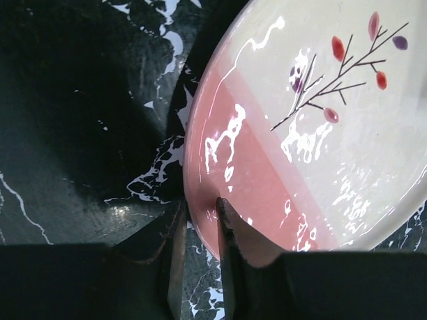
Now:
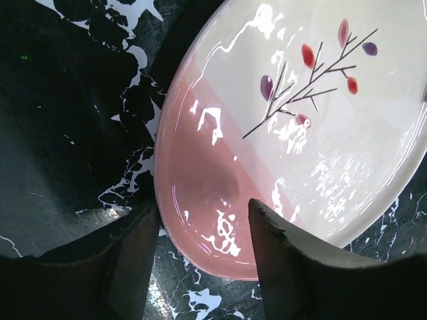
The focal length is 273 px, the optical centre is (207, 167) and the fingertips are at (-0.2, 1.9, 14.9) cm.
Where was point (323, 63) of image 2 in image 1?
[352, 56]
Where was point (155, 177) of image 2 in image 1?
[184, 167]
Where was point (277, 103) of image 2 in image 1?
[305, 96]
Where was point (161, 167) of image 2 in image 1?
[191, 157]
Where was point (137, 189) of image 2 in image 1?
[165, 179]
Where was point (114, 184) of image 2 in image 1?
[144, 173]
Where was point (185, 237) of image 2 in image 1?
[211, 231]
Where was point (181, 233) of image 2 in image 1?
[207, 228]
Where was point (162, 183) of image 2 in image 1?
[192, 175]
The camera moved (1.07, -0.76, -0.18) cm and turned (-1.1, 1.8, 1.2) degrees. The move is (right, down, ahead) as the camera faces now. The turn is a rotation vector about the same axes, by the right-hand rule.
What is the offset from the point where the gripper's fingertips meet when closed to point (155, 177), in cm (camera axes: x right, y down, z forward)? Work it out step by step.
Same point in image 1: (184, 167)
Lens distortion: small
Without the rotation = (184, 167) rotated by (1.1, -1.8, -1.2) degrees = (175, 162)
Disparity in x = 175 − 155 = 20 px
Pixels from centre = 175 − 207 = -32 px
Depth = (focal length × move right − pixels from centre × move ahead) / disparity = (273 × 1.07 − (-32) × (-0.18)) / 20 = (292.11 − 5.76) / 20 = 286.35 / 20 = 14.3 cm
Right of the camera = (x − centre x) × depth / focal length = (155 − 207) × 14.3 / 273 = -2.7 cm
Down from the camera = (y − centre y) × depth / focal length = (177 − 167) × 14.3 / 273 = 0.5 cm
Offset = (right, down, depth) − fingertips = (-2.7, 0.5, 14.3) − (-0.2, 1.9, 14.9) = (-2.5, -1.4, -0.6) cm
Would closing now pinch that exact spot? maybe
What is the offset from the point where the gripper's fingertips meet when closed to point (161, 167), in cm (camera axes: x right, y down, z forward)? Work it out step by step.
Same point in image 1: (191, 157)
Lens distortion: small
Without the rotation = (191, 157) rotated by (1.1, -1.8, -1.2) degrees = (182, 152)
Disparity in x = 182 − 161 = 21 px
Pixels from centre = 182 − 207 = -25 px
Depth = (focal length × move right − pixels from centre × move ahead) / disparity = (273 × 1.07 − (-25) × (-0.18)) / 21 = (292.11 − 4.5) / 21 = 287.61 / 21 = 13.7 cm
Right of the camera = (x − centre x) × depth / focal length = (161 − 207) × 13.7 / 273 = -2.3 cm
Down from the camera = (y − centre y) × depth / focal length = (167 − 167) × 13.7 / 273 = 0.0 cm
Offset = (right, down, depth) − fingertips = (-2.3, 0.0, 13.7) − (-0.2, 1.9, 14.9) = (-2.1, -1.9, -1.2) cm
Would closing now pinch that exact spot? no
